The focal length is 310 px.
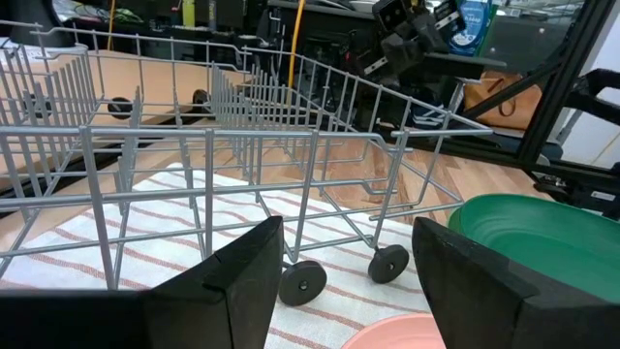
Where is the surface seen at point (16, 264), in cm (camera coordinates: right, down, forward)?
(-24.9, 7.3, 26.1)

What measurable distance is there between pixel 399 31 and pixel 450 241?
525 mm

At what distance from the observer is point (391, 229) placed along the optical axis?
1.297 feet

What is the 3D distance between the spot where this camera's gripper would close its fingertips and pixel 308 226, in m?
0.269

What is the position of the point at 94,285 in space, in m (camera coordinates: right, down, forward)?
(-0.176, 0.087, 0.250)

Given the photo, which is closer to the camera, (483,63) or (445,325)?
(445,325)

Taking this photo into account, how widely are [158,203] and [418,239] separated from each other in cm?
35.1

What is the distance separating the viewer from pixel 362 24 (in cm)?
106.0

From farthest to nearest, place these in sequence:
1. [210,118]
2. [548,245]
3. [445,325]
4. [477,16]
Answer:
1. [477,16]
2. [210,118]
3. [548,245]
4. [445,325]

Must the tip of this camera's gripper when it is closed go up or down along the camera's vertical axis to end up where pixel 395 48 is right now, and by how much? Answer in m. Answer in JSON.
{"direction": "up", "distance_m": 0.227}

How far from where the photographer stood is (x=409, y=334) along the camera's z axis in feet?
0.709

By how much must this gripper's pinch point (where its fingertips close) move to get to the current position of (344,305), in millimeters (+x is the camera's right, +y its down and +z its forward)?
(17, 93, 165)

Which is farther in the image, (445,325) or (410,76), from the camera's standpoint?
(410,76)

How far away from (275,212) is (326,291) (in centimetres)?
13.3

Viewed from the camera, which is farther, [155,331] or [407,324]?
[407,324]

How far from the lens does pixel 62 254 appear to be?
274 millimetres

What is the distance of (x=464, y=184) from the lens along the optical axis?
0.565 meters

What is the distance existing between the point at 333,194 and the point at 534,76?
53.1 centimetres

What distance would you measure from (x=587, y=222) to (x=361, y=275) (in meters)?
0.301

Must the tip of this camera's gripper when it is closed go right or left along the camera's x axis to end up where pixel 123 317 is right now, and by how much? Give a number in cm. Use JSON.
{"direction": "left", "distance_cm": 3.1}

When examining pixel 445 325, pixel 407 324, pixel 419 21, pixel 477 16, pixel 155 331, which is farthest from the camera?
pixel 477 16

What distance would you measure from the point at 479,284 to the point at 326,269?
10.04 inches

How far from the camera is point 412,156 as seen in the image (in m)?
0.657

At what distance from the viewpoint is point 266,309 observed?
85 millimetres

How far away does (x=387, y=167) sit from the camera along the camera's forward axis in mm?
570

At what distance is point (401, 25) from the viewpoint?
52.2 cm

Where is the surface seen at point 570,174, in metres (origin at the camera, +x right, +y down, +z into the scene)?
(0.550, -0.008, 0.663)
